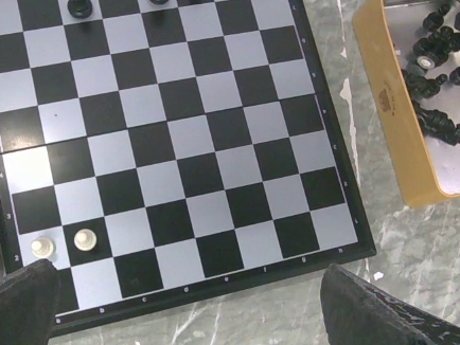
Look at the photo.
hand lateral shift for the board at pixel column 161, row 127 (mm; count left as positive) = 31
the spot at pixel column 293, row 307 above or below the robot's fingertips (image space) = below
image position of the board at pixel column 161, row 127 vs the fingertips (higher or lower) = higher
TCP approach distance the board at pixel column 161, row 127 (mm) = 202
